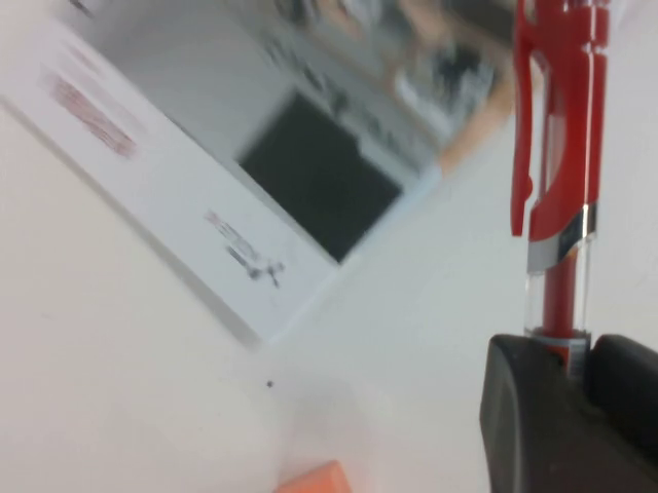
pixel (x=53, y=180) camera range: 373 mm.
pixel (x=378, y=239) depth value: 337 mm.
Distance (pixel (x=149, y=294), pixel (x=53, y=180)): 92 mm.
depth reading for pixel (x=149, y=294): 357 mm.
